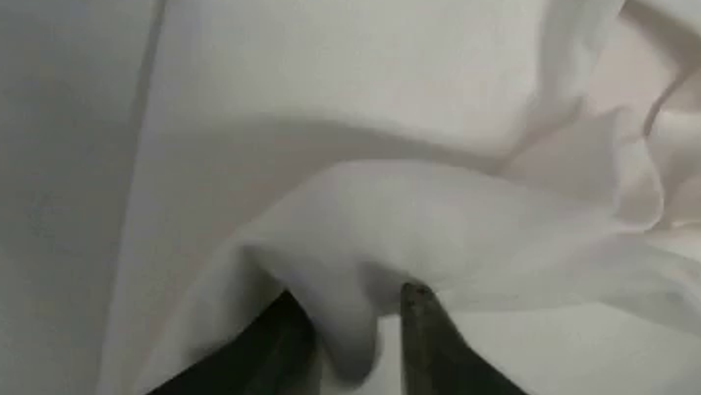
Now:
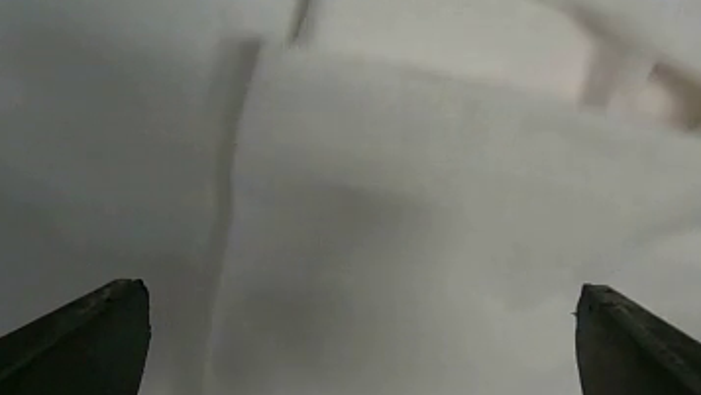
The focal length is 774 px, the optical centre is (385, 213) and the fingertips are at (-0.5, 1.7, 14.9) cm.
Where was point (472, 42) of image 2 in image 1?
out of view
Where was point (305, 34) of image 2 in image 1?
out of view
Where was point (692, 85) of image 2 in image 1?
[674, 26]
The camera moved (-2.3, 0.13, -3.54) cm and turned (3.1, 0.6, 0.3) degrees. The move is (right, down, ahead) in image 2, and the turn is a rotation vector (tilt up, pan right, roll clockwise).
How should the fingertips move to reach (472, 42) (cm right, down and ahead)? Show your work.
Same point in image 1: out of view, so can't triangulate
Depth ≈ 21.4 cm
Right of the camera = (x − centre x) × depth ÷ focal length = (472 − 385) × 21.4 ÷ 774 = 2.4 cm
Down from the camera = (y − centre y) × depth ÷ focal length = (42 − 213) × 21.4 ÷ 774 = -4.7 cm
Offset = (right, down, depth) − fingertips = (2.4, -4.7, 21.4) − (-0.5, 1.7, 14.9) = (2.9, -6.4, 6.5) cm
Would the fingertips close on that exact spot? no
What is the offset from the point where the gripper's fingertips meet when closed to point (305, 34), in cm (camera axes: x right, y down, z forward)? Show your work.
Same point in image 1: out of view, so can't triangulate
Depth ≈ 19.6 cm
Right of the camera = (x − centre x) × depth ÷ focal length = (305 − 385) × 19.6 ÷ 774 = -2.0 cm
Down from the camera = (y − centre y) × depth ÷ focal length = (34 − 213) × 19.6 ÷ 774 = -4.5 cm
Offset = (right, down, depth) − fingertips = (-2.0, -4.5, 19.6) − (-0.5, 1.7, 14.9) = (-1.5, -6.2, 4.7) cm
Would the fingertips close on that exact spot? no
